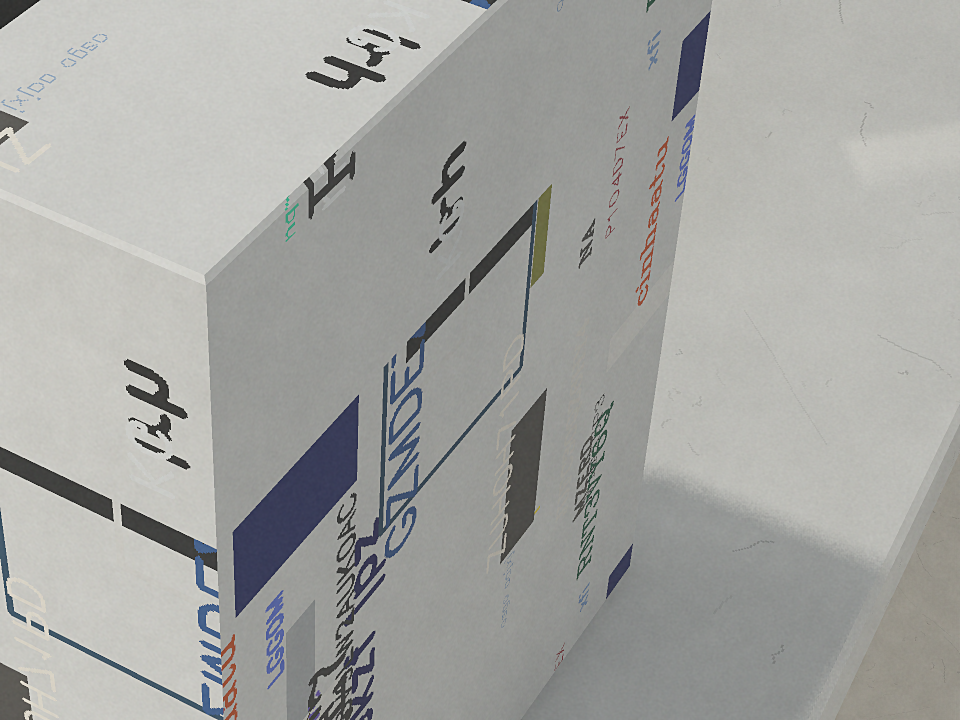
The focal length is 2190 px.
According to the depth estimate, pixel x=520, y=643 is 46.0 cm from the camera.
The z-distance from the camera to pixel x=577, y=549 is 47.3 cm.
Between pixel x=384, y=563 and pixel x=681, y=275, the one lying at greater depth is pixel x=681, y=275.
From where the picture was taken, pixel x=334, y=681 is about 36.8 cm away.
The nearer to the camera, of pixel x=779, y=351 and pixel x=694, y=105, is pixel x=694, y=105.
